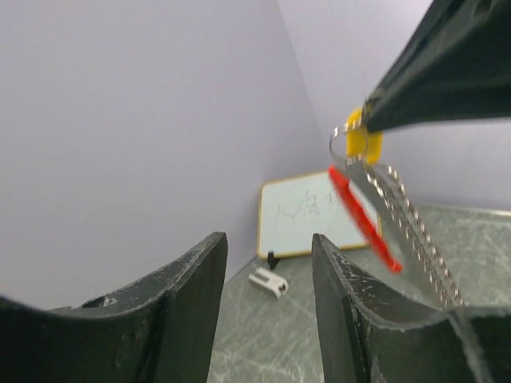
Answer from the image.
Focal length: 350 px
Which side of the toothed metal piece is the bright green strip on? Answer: The bright strip is red rather than green, and it is to the left of the toothed metal piece.
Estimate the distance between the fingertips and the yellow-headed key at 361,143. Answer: 8.8 centimetres
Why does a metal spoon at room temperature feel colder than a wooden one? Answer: Metal conducts heat away from your hand faster than wood does.
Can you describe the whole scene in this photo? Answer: Two dark gripper fingers rise from the bottom edge over a grey surface, and another dark, pointed shape reaches in from the upper right. Near its tip are a yellow piece, a thin metal loop, a red strip and a toothed metal piece that looks like a key. Behind them are a white panel with yellowish edges, a small white object with a dark part, and plain pale walls.
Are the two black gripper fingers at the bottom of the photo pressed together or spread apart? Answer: Spread apart
